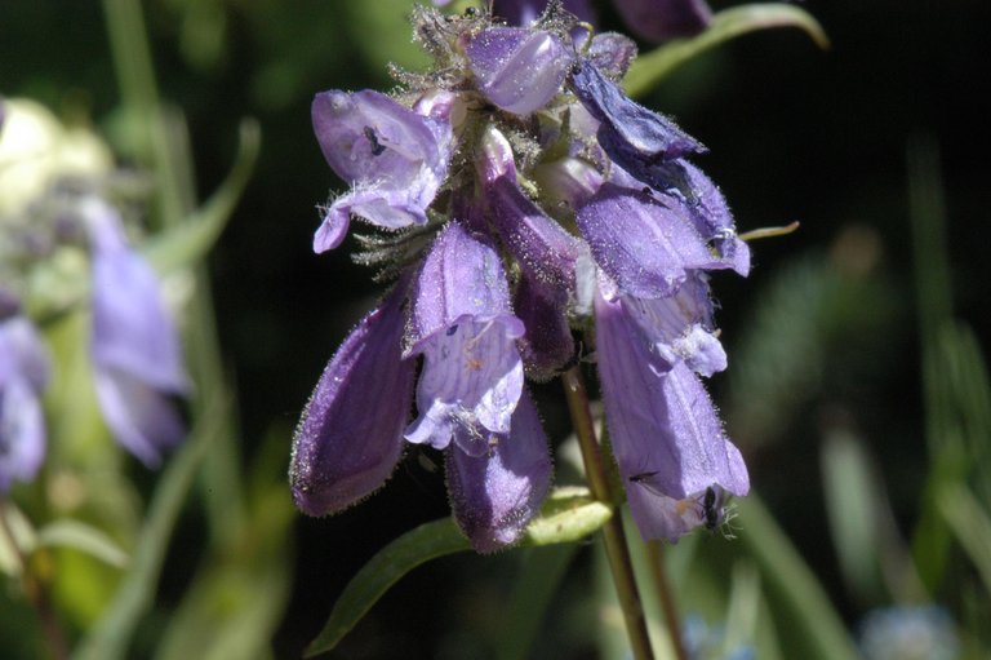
Quick check: width of the violet flower bell at column 130, row 342? Roughly is fine.
Answer: 0.01 meters
longest dimension the violet flower bell at column 130, row 342
Roughly is fine.
Answer: 0.03 meters
